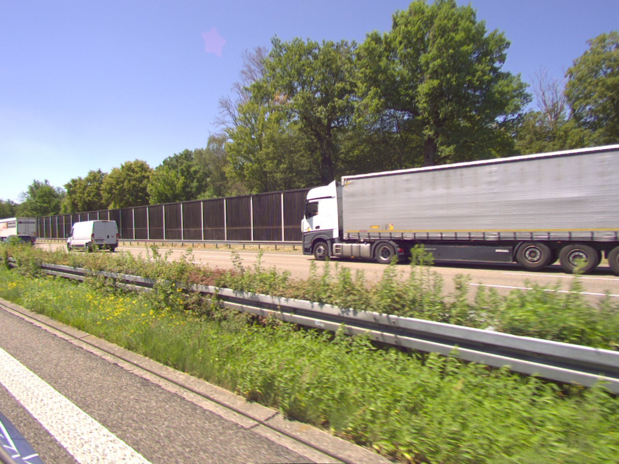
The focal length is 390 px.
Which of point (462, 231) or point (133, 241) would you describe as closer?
point (462, 231)

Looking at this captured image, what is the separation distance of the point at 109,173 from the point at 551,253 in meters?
56.8

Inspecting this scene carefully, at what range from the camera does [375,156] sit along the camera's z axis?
1636 inches

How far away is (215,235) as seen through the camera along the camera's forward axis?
3941 centimetres

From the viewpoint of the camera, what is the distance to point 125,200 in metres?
52.2

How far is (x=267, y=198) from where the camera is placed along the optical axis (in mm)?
34217

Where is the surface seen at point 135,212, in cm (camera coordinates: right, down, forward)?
(-2307, -246, 5081)

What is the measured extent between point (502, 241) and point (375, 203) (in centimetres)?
629

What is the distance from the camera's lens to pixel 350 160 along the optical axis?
4765 centimetres

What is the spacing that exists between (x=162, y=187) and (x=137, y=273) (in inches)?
1745

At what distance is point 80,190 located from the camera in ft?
215

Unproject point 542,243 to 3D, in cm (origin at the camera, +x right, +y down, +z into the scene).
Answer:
(814, 37, 1359)

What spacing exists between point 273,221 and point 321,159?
19250 mm

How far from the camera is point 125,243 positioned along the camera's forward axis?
93.7 feet

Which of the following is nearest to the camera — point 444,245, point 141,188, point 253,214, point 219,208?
point 444,245

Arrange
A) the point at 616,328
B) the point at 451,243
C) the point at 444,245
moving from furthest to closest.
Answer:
the point at 451,243 > the point at 444,245 > the point at 616,328

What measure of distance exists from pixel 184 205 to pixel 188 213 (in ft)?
4.42

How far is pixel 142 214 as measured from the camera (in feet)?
162

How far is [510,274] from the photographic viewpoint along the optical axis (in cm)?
1306

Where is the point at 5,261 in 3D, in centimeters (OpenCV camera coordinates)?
(-1092, 103, 1374)

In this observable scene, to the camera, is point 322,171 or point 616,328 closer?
point 616,328

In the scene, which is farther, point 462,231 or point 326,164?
point 326,164

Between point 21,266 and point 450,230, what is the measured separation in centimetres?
1513
